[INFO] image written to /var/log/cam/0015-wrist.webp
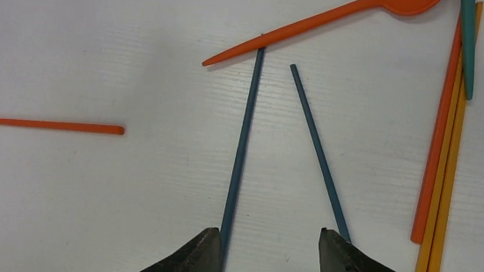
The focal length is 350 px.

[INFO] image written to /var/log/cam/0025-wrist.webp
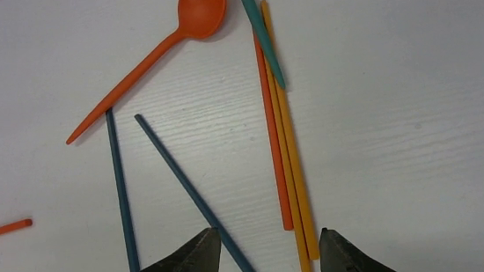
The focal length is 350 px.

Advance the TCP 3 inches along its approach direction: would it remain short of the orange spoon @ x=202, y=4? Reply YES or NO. YES.
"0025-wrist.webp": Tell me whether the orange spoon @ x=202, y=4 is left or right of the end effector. left
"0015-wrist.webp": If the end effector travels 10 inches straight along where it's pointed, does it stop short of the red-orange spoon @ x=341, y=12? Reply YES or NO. NO.
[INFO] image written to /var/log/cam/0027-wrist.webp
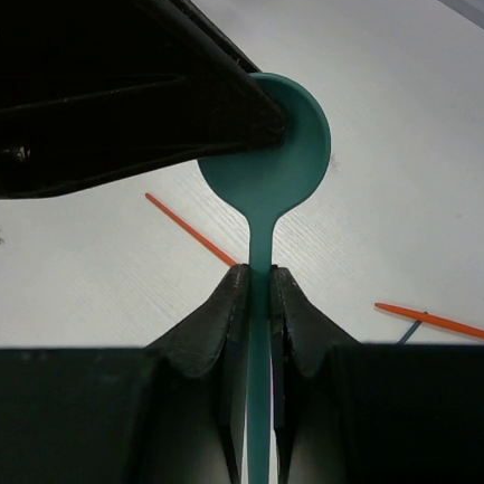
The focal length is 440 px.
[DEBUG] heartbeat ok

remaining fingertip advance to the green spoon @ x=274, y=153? About 0.7 inches.
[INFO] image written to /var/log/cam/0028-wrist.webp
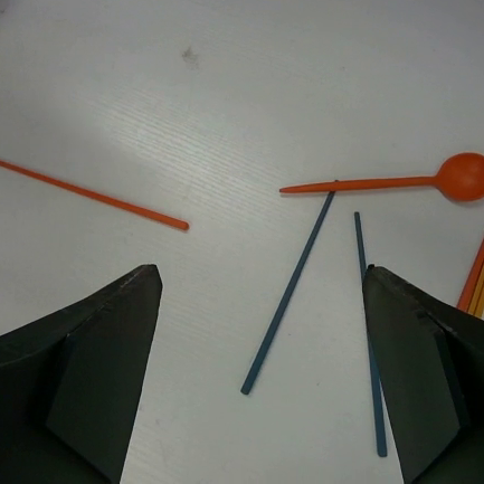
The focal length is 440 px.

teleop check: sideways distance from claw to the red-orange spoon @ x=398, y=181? Just about 4.5 inches right.
